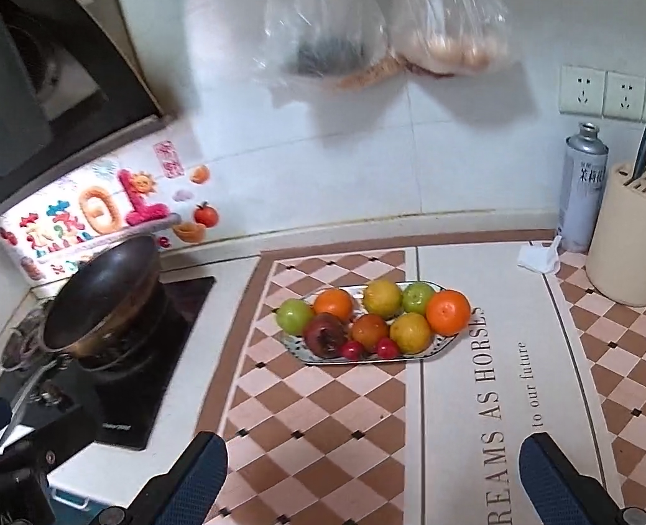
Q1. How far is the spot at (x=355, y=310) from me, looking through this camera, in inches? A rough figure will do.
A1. Roughly 24 inches.

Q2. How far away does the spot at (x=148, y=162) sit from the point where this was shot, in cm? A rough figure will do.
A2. Roughly 74 centimetres.

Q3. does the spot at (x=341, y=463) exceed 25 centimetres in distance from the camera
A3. Yes.

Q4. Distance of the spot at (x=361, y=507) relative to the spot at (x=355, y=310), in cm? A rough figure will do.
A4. Roughly 32 centimetres.

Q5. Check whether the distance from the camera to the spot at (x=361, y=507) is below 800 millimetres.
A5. Yes.

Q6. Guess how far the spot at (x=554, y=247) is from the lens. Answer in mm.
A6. Roughly 586 millimetres.

